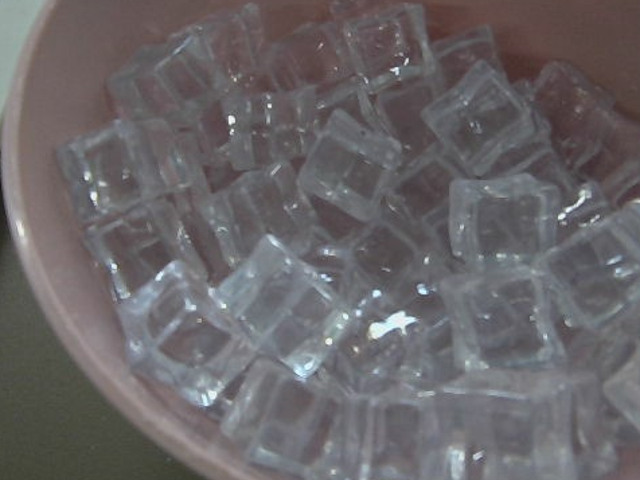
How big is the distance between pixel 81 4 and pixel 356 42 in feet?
0.28

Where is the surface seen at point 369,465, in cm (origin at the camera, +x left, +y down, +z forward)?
(-1.0, 4.7, 13.1)

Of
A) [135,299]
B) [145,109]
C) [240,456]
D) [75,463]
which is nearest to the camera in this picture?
[240,456]

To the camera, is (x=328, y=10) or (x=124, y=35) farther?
(x=328, y=10)

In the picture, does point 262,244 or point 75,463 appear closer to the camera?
point 262,244

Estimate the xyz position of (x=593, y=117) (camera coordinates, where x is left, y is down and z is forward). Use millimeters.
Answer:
(-89, -40, 202)

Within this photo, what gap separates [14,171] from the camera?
5.27 inches

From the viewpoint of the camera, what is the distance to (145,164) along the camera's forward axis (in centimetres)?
16.6

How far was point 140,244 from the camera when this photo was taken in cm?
16.6

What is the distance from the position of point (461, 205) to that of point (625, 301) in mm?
50

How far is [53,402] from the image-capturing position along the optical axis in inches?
8.19

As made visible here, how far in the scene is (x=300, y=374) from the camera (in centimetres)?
14.6

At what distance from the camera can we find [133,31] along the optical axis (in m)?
0.18

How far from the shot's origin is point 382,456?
0.436 ft

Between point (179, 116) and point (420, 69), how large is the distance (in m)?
0.08

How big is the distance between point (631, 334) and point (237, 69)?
0.445ft

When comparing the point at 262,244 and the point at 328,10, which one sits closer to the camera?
the point at 262,244

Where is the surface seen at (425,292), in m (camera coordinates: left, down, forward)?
(-0.031, 0.015, 0.183)

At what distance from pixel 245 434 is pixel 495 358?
66mm

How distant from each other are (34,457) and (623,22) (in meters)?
0.23

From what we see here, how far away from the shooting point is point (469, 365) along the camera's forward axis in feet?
0.52

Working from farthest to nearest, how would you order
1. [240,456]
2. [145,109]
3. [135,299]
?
[145,109], [135,299], [240,456]

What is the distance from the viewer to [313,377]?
0.15m
